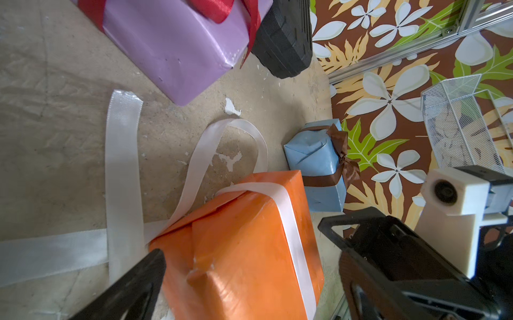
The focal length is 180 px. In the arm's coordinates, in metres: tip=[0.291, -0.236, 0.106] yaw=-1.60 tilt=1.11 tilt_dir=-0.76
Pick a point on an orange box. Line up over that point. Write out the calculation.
Orange box: at (230, 276)
Where the gripper would land: (235, 255)
Error right in the image ~ -0.004 m
Error up in the image ~ -0.009 m
Image right, in the arm's axes = (cos(yaw), sin(yaw)) = (cos(-1.60), sin(-1.60)) = (-0.029, -1.000)
Image up, in the arm's axes = (-sin(yaw), cos(yaw)) = (1.000, -0.029)
Move = error right * image right + error up * image up = -0.004 * (-0.029, -1.000) + (-0.009) * (1.000, -0.029) = (-0.009, 0.004) m
Target = tip + move = (0.291, -0.236) + (-0.009, 0.004) = (0.282, -0.232) m
Length of the move = sqrt((-0.009)**2 + 0.004**2) = 0.010 m
Lined up before the move (within 0.02 m)? 0.010 < 0.02, so yes
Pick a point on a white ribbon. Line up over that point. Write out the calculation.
White ribbon: at (75, 249)
Where the gripper would land: (235, 255)
Error right in the image ~ -0.055 m
Error up in the image ~ 0.002 m
Image right, in the arm's axes = (cos(yaw), sin(yaw)) = (cos(-1.60), sin(-1.60)) = (-0.029, -1.000)
Image up, in the arm's axes = (-sin(yaw), cos(yaw)) = (1.000, -0.029)
Move = error right * image right + error up * image up = -0.055 * (-0.029, -1.000) + 0.002 * (1.000, -0.029) = (0.004, 0.055) m
Target = tip + move = (0.291, -0.236) + (0.004, 0.055) = (0.295, -0.181) m
Length of the move = sqrt(0.004**2 + 0.055**2) = 0.055 m
Lined up before the move (within 0.02 m)? 0.055 >= 0.02, so no
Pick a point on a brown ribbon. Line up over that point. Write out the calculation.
Brown ribbon: at (348, 170)
Where the gripper would land: (235, 255)
Error right in the image ~ 0.314 m
Error up in the image ~ 0.095 m
Image right, in the arm's axes = (cos(yaw), sin(yaw)) = (cos(-1.60), sin(-1.60)) = (-0.029, -1.000)
Image up, in the arm's axes = (-sin(yaw), cos(yaw)) = (1.000, -0.029)
Move = error right * image right + error up * image up = 0.314 * (-0.029, -1.000) + 0.095 * (1.000, -0.029) = (0.086, -0.317) m
Target = tip + move = (0.291, -0.236) + (0.086, -0.317) = (0.377, -0.553) m
Length of the move = sqrt(0.086**2 + (-0.317)**2) = 0.328 m
Lined up before the move (within 0.02 m)? 0.328 >= 0.02, so no
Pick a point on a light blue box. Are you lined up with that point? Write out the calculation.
Light blue box: at (310, 154)
Where the gripper would land: (235, 255)
Error right in the image ~ 0.207 m
Error up in the image ~ 0.110 m
Image right, in the arm's axes = (cos(yaw), sin(yaw)) = (cos(-1.60), sin(-1.60)) = (-0.029, -1.000)
Image up, in the arm's axes = (-sin(yaw), cos(yaw)) = (1.000, -0.029)
Move = error right * image right + error up * image up = 0.207 * (-0.029, -1.000) + 0.110 * (1.000, -0.029) = (0.104, -0.210) m
Target = tip + move = (0.291, -0.236) + (0.104, -0.210) = (0.395, -0.446) m
Length of the move = sqrt(0.104**2 + (-0.210)**2) = 0.234 m
Lined up (within 0.02 m)? 0.234 >= 0.02, so no
